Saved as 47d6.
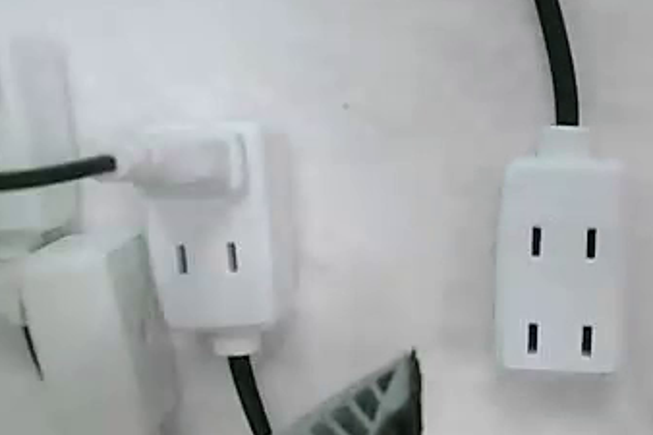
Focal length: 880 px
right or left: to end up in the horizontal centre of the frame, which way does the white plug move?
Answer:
Left
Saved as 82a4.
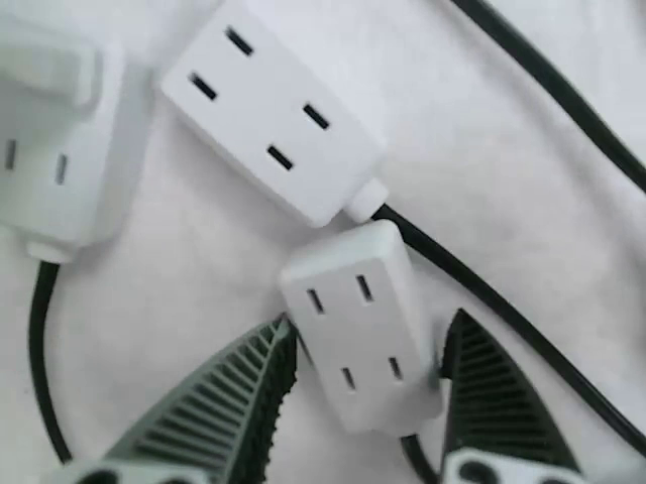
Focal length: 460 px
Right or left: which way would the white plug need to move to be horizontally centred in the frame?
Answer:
Right
